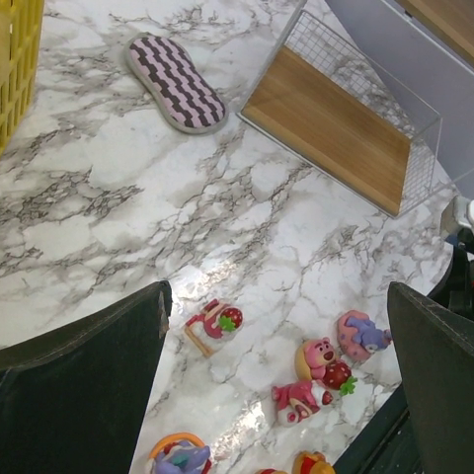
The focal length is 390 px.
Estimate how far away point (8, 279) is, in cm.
34.5
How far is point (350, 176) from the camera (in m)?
0.603
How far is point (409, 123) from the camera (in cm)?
76.8
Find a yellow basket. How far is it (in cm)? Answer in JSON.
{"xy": [7, 24], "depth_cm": 26.3}
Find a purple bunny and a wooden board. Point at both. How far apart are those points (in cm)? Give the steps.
Purple bunny: at (371, 338), depth ≈ 46.3 cm
Wooden board: at (296, 104), depth ≈ 60.7 cm
Offset in the image plane ≈ 34.3 cm
Depth offset = 60.7 − 46.3 = 14.4 cm
Distance = √(offset in the image plane² + depth offset²) = √(34.3² + 14.4²) = 37.2 cm
